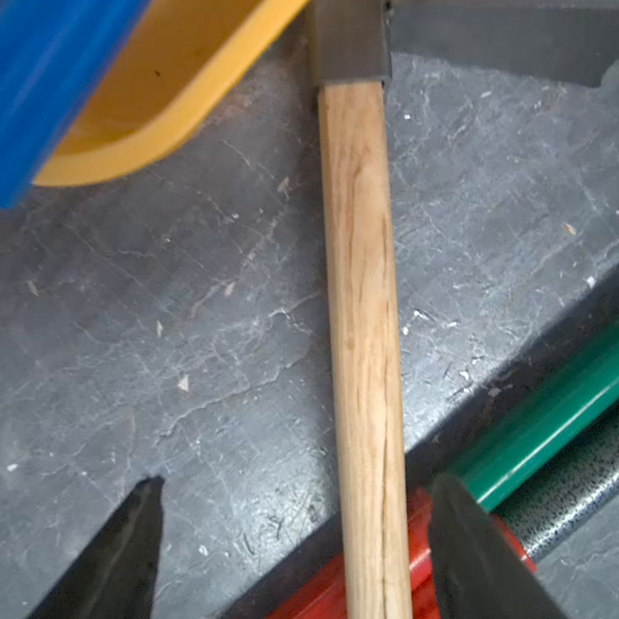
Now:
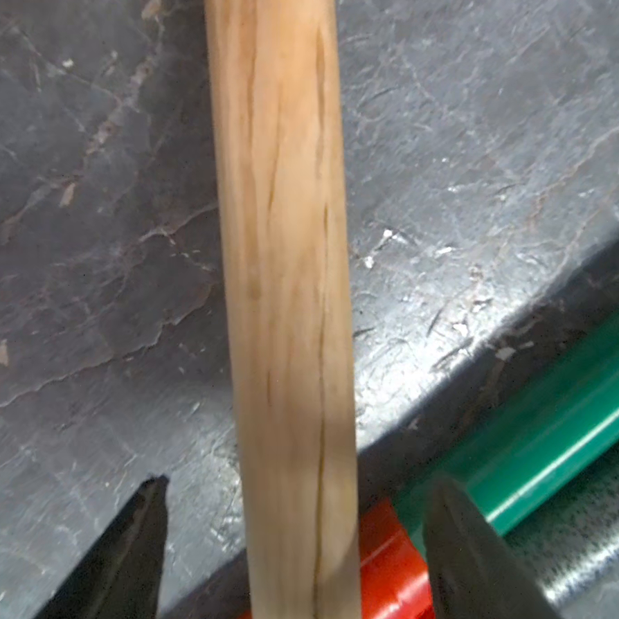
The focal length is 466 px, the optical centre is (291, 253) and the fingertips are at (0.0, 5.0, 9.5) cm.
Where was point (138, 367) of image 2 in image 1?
[264, 394]
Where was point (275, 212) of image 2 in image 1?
[362, 303]
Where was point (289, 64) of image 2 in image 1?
[370, 231]
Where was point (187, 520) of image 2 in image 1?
[288, 500]
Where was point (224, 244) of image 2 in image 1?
[333, 320]
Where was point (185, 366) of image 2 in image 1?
[292, 395]
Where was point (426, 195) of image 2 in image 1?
[439, 290]
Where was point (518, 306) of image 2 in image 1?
[501, 361]
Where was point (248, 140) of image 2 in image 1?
[349, 268]
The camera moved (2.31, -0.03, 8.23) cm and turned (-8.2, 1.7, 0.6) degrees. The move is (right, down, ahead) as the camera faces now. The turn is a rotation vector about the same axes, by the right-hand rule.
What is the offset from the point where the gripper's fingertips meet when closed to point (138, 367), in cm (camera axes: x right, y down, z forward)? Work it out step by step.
Same point in image 1: (264, 394)
Lens distortion: small
With the camera's turn undone = (264, 394) rotated by (8.2, -1.7, -0.6) degrees = (252, 324)
Disparity in x = 252 - 138 = 114 px
Pixels from centre = 252 - 291 = -39 px
Depth = (focal length * move right - pixels from centre * move ahead) / disparity = (466 * 2.31 - (-39) * 8.23) / 114 = (1076.46 - (-320.97)) / 114 = 1397.43 / 114 = 12.3 cm
Right of the camera ≈ -4.1 cm
Down from the camera ≈ 2.8 cm
From the fingertips = (right, down, depth) - fingertips = (-4.1, 2.8, 12.3) - (0.0, 5.0, 9.5) = (-4.1, -2.2, 2.8) cm
Between the fingers? no
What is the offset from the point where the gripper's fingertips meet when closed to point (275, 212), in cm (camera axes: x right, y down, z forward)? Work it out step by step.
Same point in image 1: (362, 303)
Lens distortion: small
With the camera's turn undone = (362, 303) rotated by (8.2, -1.7, -0.6) degrees = (348, 235)
Disparity in x = 348 - 275 = 73 px
Pixels from centre = 348 - 291 = 57 px
Depth = (focal length * move right - pixels from centre * move ahead) / disparity = (466 * 2.31 - 57 * 8.23) / 73 = (1076.46 - 469.11) / 73 = 607.35 / 73 = 8.3 cm
Right of the camera = (x - centre x) * depth / focal length = (275 - 291) * 8.3 / 466 = -0.3 cm
Down from the camera = (y - centre y) * depth / focal length = (212 - 253) * 8.3 / 466 = -0.7 cm
From the fingertips = (right, down, depth) - fingertips = (-0.3, -0.7, 8.3) - (0.0, 5.0, 9.5) = (-0.3, -5.7, -1.2) cm
Between the fingers? no
